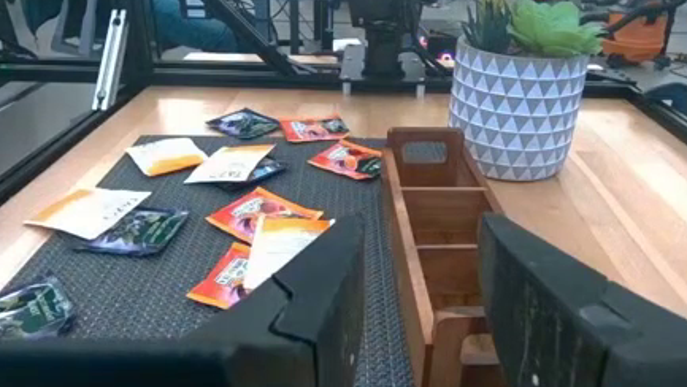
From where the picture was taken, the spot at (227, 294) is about 35.6 centimetres away.
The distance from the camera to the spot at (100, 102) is 67.3 centimetres.
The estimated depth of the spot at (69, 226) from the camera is 42.7 centimetres.
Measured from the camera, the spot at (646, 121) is 66.4 centimetres away.
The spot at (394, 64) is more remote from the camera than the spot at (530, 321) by 65.2 centimetres.
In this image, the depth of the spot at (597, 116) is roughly 68.0 centimetres.
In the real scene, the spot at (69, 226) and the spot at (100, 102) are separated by 29.9 centimetres, point to point.
